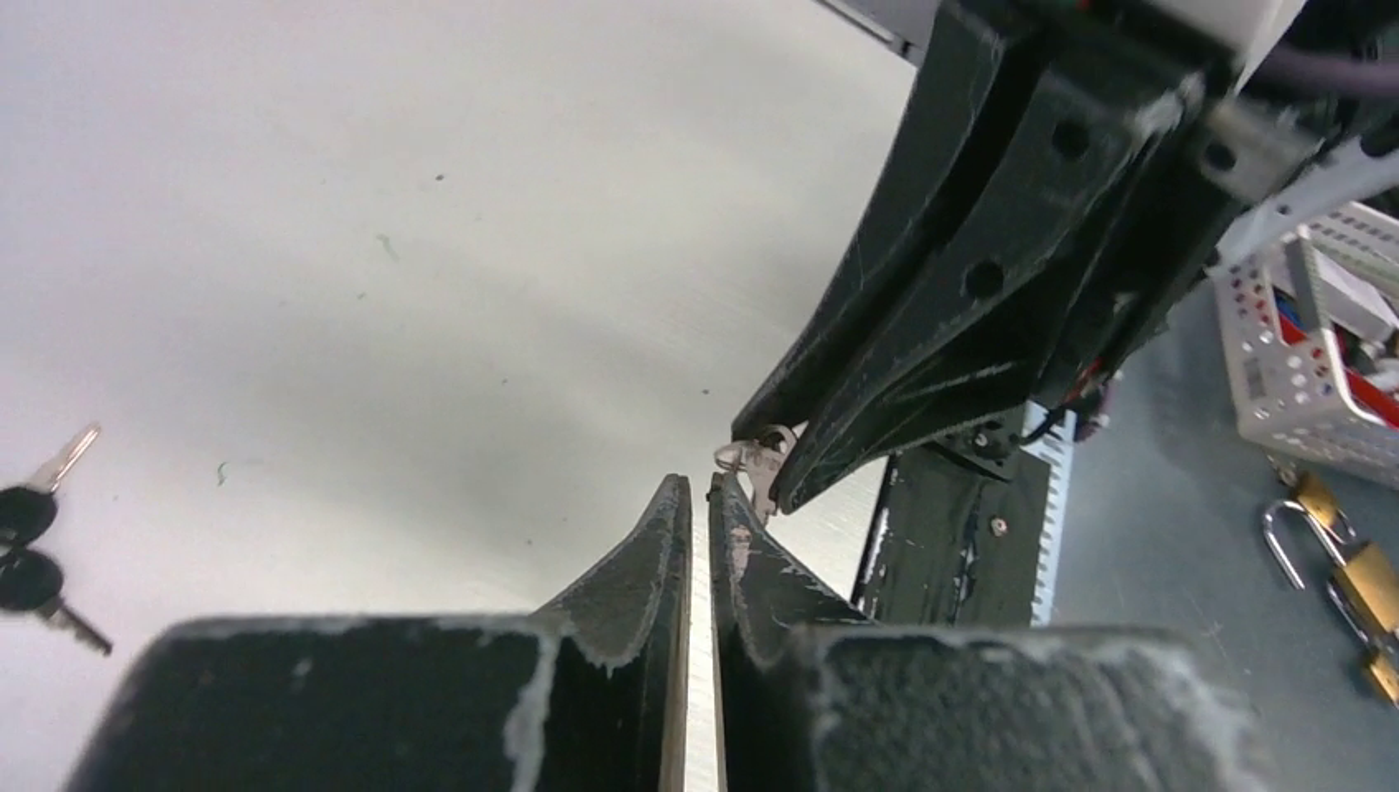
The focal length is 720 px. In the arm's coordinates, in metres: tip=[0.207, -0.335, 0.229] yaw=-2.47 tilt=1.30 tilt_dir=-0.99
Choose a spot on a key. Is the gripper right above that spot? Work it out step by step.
Key: pixel (32, 573)
Going straight down, the gripper lands at: (563, 608)
Gap right in the image ≈ -0.206 m
Gap up in the image ≈ 0.006 m
Image right, in the arm's axes = (cos(yaw), sin(yaw)) = (cos(-2.47), sin(-2.47)) = (-0.783, -0.622)
Image up, in the arm's axes = (-sin(yaw), cos(yaw)) = (0.622, -0.783)
Move = gap right × image right + gap up × image up = -0.206 × (-0.783, -0.622) + 0.006 × (0.622, -0.783) = (0.165, 0.123) m
New position = tip + move = (0.207, -0.335) + (0.165, 0.123) = (0.372, -0.212) m
Distance to move = √(0.165² + 0.123²) = 0.206 m
Lined up (within 0.02 m)? 0.206 ≥ 0.02, so no
